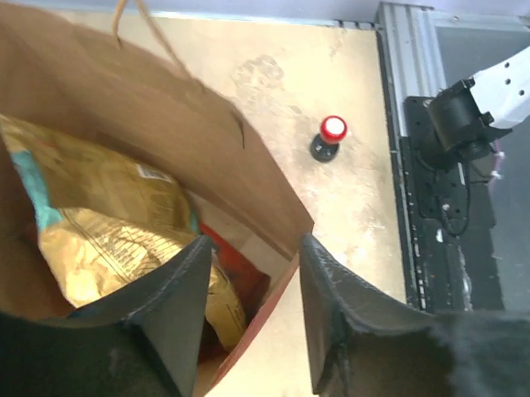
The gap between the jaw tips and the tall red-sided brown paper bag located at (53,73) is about 31 centimetres.
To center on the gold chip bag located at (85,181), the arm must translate left.
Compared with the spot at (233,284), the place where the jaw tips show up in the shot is higher.
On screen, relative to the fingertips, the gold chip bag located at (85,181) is higher.
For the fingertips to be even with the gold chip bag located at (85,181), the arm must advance 15 centimetres.
